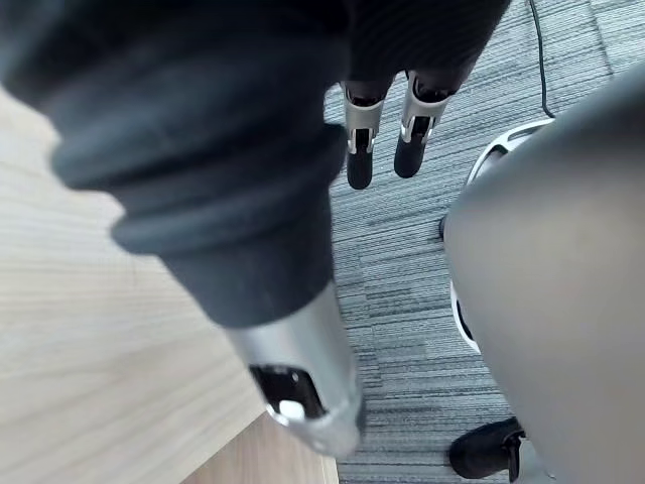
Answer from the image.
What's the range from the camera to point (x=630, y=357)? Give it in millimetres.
The depth is 71 millimetres.

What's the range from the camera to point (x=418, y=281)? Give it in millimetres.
The depth is 569 millimetres.

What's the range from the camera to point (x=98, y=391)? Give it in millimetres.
The depth is 207 millimetres.

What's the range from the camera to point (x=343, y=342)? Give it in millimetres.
The depth is 74 millimetres.

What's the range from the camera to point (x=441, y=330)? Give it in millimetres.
The depth is 553 millimetres.

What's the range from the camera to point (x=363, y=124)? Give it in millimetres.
The depth is 154 millimetres.

